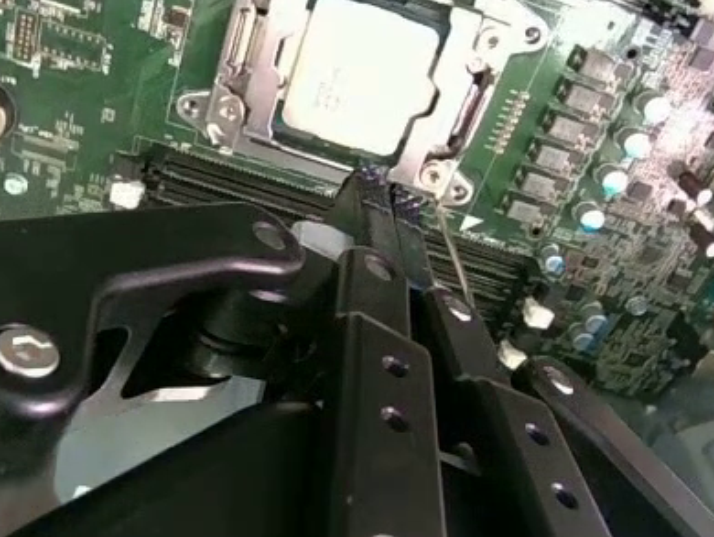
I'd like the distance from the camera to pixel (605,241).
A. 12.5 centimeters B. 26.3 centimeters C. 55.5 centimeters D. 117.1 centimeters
B
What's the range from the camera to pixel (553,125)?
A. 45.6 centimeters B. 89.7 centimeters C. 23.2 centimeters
C
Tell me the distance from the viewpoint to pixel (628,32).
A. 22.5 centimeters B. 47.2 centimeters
A
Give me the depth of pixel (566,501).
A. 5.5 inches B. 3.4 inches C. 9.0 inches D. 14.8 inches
B
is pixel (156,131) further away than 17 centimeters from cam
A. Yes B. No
A
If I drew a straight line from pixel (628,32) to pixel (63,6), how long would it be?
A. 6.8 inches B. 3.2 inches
A
